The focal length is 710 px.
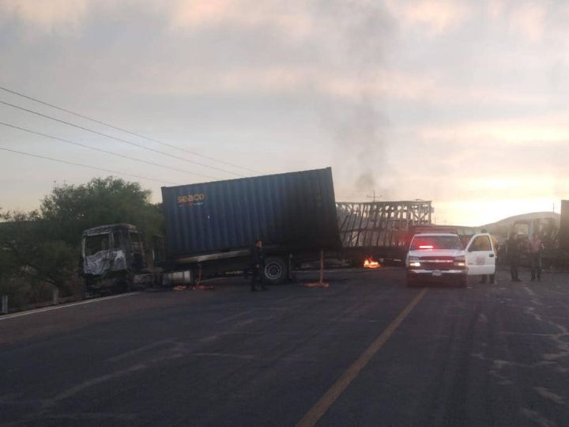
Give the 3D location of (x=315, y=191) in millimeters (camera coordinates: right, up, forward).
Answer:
(1257, 873, 28676)

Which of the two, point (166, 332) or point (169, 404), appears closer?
point (169, 404)

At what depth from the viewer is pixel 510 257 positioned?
29160mm

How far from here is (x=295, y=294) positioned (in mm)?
22850

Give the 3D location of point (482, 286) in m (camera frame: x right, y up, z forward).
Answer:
(6.97, -2.58, 24.86)

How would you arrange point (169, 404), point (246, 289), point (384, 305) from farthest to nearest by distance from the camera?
point (246, 289)
point (384, 305)
point (169, 404)

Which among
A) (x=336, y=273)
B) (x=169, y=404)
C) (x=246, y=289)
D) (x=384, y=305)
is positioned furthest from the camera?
(x=336, y=273)

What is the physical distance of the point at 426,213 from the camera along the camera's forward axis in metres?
35.5

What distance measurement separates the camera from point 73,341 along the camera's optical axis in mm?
13088

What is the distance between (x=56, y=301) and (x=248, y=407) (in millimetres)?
18982

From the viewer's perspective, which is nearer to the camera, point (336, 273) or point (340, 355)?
point (340, 355)

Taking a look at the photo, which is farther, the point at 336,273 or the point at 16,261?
the point at 16,261

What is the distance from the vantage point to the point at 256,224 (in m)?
28.8

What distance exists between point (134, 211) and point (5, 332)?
37.9 meters

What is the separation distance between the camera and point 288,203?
2874cm

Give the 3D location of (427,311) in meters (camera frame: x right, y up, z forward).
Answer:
(3.30, -2.28, 16.37)

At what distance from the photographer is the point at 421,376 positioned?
8839mm

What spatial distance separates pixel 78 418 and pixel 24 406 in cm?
96

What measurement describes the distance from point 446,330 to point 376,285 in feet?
42.8

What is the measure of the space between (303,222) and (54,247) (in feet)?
71.0

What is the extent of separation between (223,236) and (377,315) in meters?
14.0

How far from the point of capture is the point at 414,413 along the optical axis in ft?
23.1

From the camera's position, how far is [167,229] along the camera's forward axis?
29.1m
